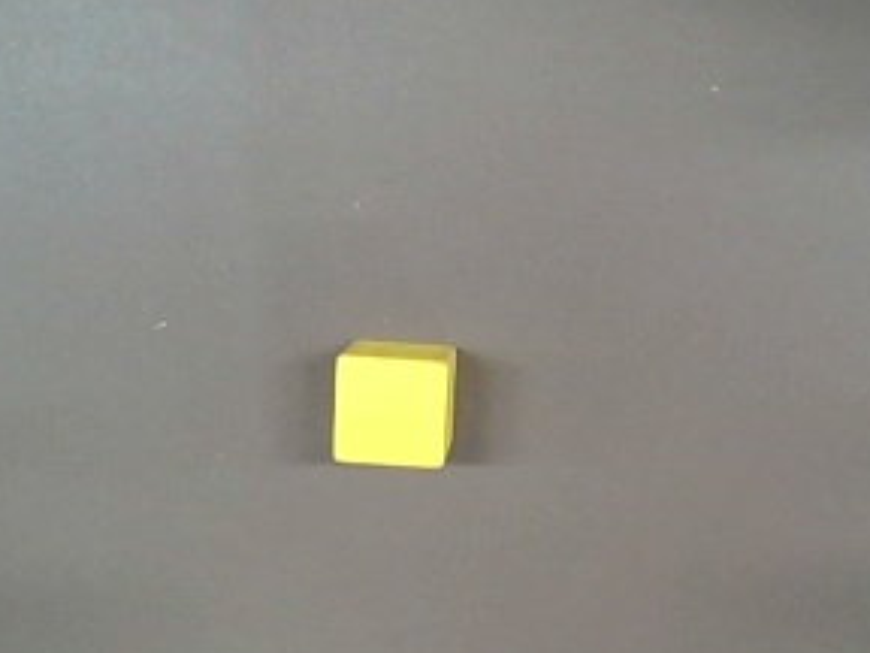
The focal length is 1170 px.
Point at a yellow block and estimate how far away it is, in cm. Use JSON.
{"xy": [394, 388], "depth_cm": 51.5}
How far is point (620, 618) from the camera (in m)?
0.589
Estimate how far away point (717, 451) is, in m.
0.569
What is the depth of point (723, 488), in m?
0.573
